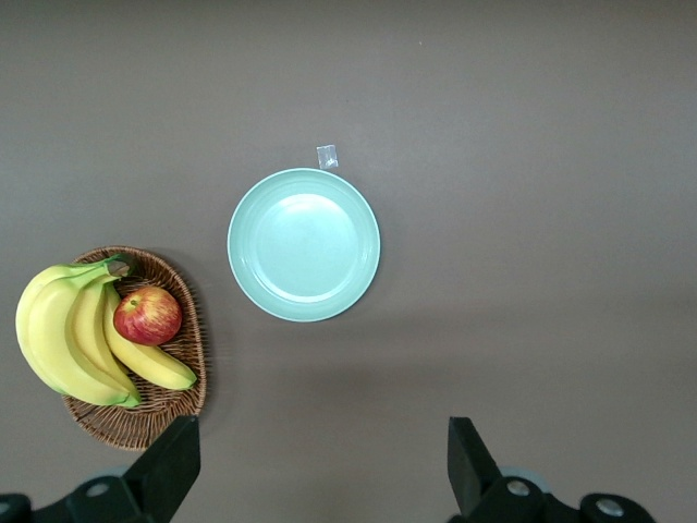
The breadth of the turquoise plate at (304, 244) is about 197 millimetres.
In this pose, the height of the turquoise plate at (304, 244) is 21 millimetres.
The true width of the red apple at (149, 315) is 72 millimetres.
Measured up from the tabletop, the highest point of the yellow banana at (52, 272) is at 103 millimetres.
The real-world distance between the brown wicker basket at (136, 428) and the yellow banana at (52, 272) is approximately 245 millimetres.
